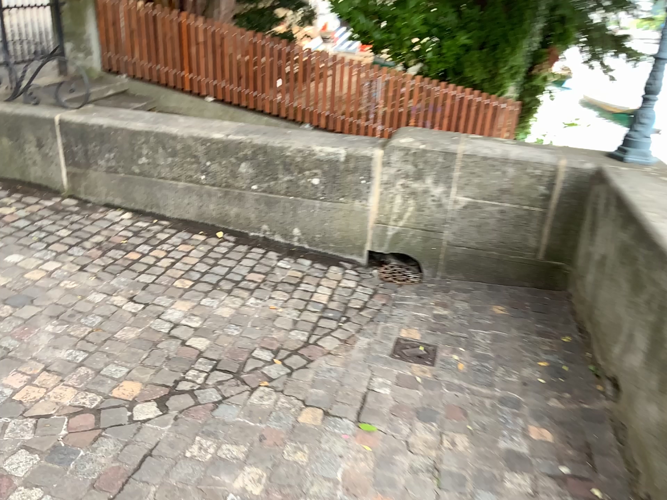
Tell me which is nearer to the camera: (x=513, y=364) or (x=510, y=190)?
(x=513, y=364)

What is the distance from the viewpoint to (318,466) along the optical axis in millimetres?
1855

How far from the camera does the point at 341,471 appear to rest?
1.84 m

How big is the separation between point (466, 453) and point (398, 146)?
187 cm

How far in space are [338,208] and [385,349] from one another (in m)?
1.15

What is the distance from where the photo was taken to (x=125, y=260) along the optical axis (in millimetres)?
3092

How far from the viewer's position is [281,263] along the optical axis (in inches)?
132

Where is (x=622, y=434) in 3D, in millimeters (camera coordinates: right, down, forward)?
(1099, 689, 2059)

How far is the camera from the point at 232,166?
350cm

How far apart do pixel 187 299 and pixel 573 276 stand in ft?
7.00

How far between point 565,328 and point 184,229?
7.72 ft

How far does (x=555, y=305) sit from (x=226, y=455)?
212 centimetres

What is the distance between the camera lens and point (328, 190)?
3428mm

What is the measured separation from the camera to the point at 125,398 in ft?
6.82

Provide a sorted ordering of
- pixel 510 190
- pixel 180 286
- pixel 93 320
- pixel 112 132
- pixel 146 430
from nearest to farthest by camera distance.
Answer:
pixel 146 430, pixel 93 320, pixel 180 286, pixel 510 190, pixel 112 132

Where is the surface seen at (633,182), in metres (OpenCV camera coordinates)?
(1.47, -0.33, 2.66)

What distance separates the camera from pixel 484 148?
3.16 m

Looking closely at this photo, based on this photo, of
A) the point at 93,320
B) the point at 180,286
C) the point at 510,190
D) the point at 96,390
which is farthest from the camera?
the point at 510,190

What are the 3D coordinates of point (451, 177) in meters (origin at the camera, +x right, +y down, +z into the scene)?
(0.72, -0.43, 3.24)

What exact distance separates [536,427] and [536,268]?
1.39m

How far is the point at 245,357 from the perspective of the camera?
7.96 feet

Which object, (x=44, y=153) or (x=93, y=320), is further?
(x=44, y=153)
